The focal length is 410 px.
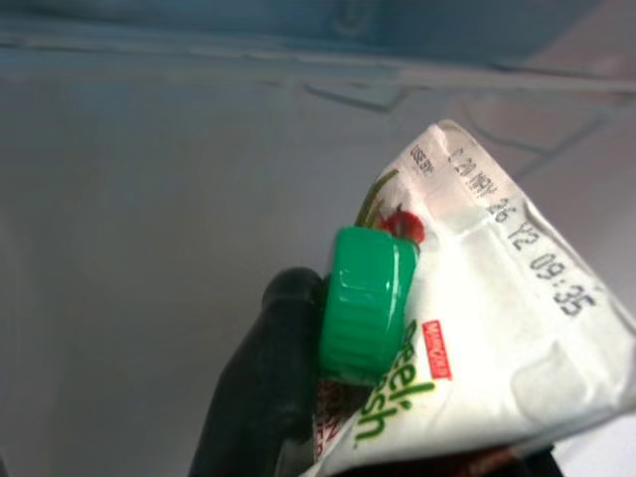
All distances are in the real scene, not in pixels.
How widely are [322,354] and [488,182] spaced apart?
0.137ft

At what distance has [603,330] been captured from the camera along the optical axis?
69 millimetres

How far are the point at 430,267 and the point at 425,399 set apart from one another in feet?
0.07

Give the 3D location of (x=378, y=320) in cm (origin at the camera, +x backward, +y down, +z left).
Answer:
(-6.5, 1.3, -0.9)

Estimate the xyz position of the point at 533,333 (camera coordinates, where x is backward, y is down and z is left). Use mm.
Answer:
(-73, 17, -38)

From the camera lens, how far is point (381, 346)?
0.215 feet

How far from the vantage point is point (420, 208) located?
0.245ft

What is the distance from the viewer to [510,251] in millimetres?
67

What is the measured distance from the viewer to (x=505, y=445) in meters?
0.07

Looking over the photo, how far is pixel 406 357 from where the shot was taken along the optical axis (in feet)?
0.21

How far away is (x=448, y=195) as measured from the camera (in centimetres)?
7.4

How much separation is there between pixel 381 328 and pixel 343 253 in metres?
0.01

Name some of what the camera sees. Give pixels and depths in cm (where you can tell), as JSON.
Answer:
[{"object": "small juice carton", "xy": [468, 327]}, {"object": "green screw cap", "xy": [365, 301], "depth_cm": 6.5}]

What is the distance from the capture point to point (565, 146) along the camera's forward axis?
0.899 ft
